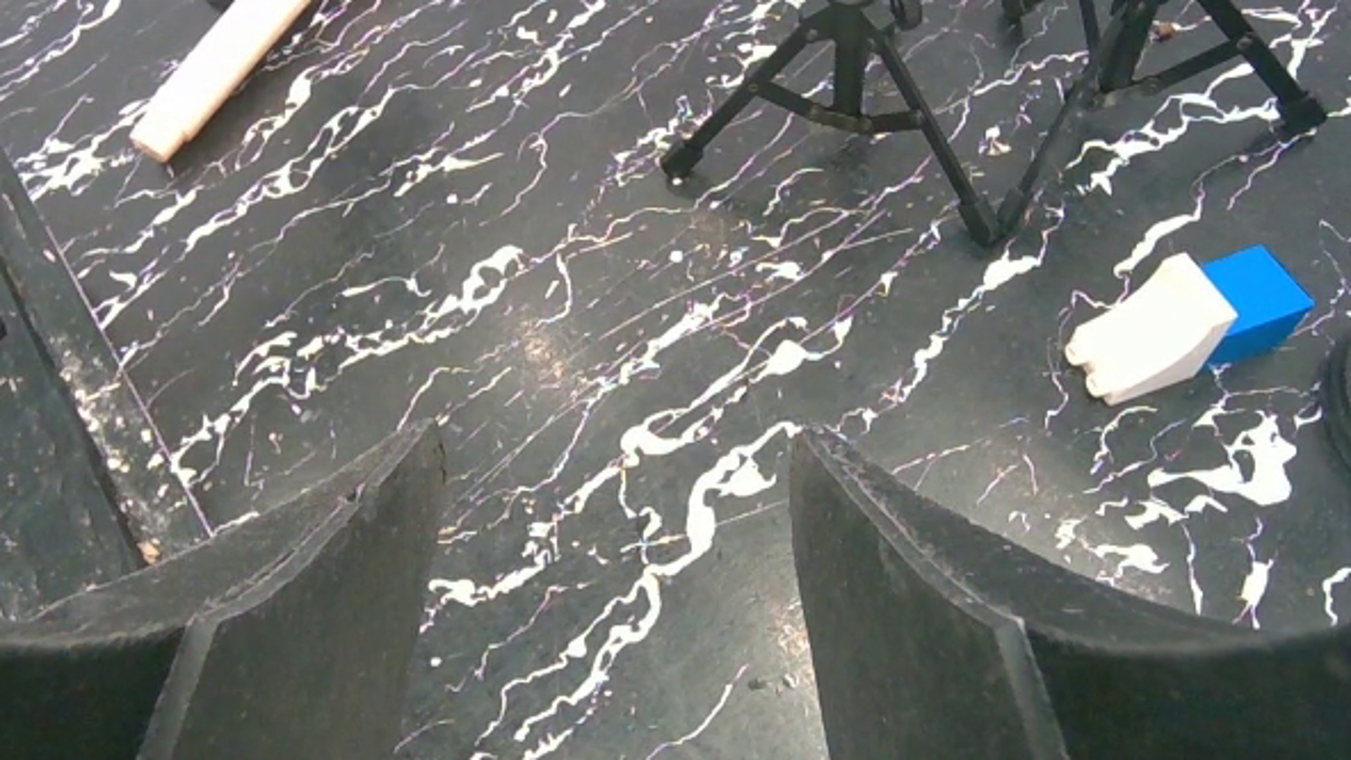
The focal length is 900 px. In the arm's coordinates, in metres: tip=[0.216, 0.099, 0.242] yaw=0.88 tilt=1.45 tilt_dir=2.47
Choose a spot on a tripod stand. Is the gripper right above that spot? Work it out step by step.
Tripod stand: pixel (852, 21)
Spot straight below the gripper: (727, 709)
Gap right in the image: about 0.080 m
Gap up in the image: about 0.263 m
Image right, in the arm's axes = (cos(yaw), sin(yaw)) = (cos(0.88), sin(0.88)) = (0.637, 0.771)
Image up, in the arm's axes = (-sin(yaw), cos(yaw)) = (-0.771, 0.637)
Move = gap right * image right + gap up * image up = 0.080 * (0.637, 0.771) + 0.263 * (-0.771, 0.637) = (-0.152, 0.229) m
New position = tip + move = (0.216, 0.099) + (-0.152, 0.229) = (0.064, 0.328) m
Distance to move = sqrt((-0.152)^2 + 0.229^2) = 0.275 m
Lined up (within 0.02 m)? 0.275 >= 0.02, so no
